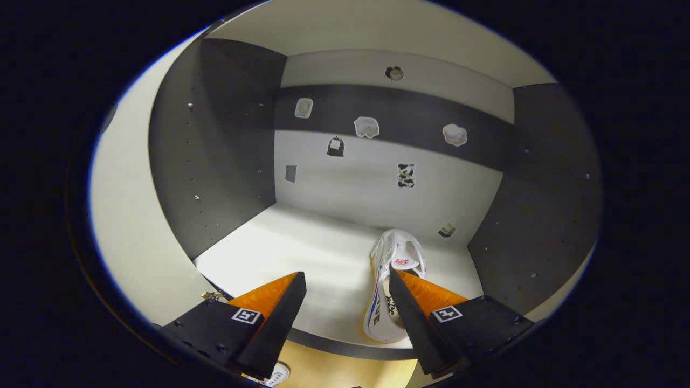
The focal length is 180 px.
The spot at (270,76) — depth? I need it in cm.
23.6
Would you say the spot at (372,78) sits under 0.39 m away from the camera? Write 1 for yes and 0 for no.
1
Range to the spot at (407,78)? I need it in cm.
22.1
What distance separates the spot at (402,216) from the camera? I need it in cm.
34.2
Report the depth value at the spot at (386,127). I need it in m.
0.277
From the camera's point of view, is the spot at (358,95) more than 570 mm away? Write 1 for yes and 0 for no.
0
